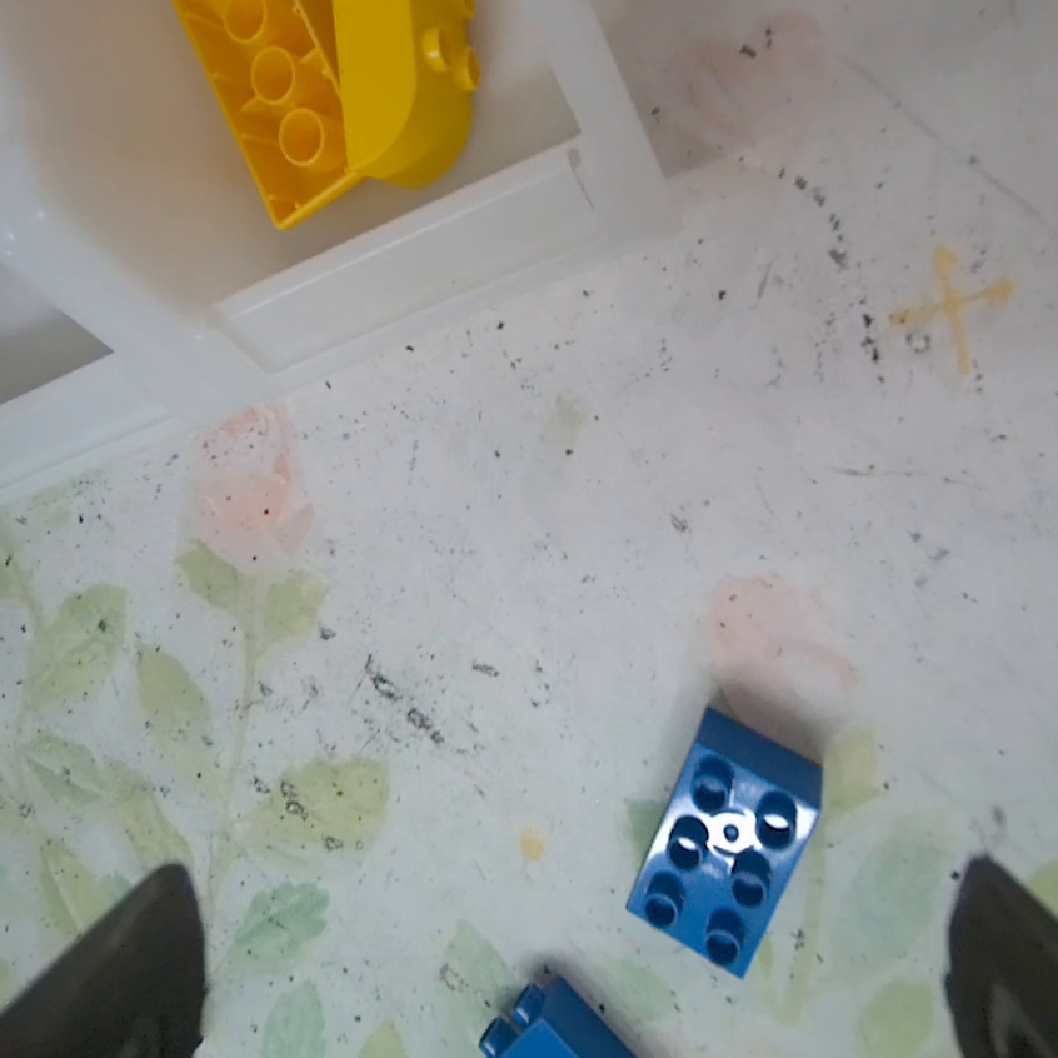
will need to grip the studded blue lego at (742, 809), how wide is it
Answer in centimeters. Format: JSON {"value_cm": 3.2}
The studded blue lego at (742, 809): how long? Answer in centimeters. Format: JSON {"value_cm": 5.0}
How far does the camera sit from the studded blue lego at (742, 809)? Answer in centimeters. Format: JSON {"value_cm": 19.8}
